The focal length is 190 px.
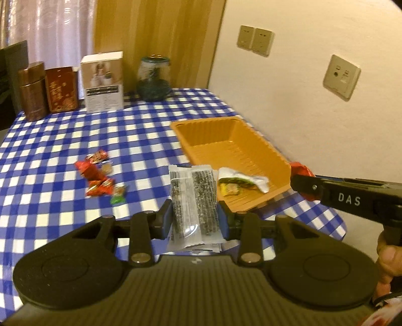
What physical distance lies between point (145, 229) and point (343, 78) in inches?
19.17

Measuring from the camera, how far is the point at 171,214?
0.454 feet

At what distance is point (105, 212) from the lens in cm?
30.7

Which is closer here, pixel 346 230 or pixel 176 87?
pixel 346 230

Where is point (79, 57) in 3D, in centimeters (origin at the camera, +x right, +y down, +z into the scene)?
(-89.8, -79.1, 109.6)

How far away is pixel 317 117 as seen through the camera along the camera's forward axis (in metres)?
0.403

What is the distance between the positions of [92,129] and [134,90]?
0.984ft

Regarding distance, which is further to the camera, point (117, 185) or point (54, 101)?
point (54, 101)

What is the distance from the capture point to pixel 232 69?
673mm

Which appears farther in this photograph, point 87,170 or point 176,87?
point 176,87

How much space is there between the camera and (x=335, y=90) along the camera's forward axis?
0.333 metres

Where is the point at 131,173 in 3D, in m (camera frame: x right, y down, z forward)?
(-0.138, 0.032, 0.390)

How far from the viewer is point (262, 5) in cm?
44.4

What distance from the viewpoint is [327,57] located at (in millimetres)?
326

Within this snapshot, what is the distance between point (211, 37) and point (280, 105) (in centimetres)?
44.2

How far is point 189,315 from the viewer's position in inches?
1.42

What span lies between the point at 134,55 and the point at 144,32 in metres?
0.097
